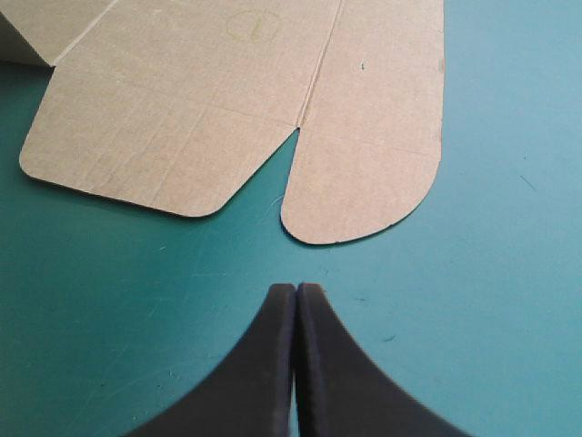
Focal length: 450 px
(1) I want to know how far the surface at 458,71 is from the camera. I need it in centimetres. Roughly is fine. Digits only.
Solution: 37
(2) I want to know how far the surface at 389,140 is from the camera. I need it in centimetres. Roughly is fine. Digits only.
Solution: 32
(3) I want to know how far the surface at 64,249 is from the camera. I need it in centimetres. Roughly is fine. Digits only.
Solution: 24
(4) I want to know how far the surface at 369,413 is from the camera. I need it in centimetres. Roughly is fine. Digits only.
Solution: 7
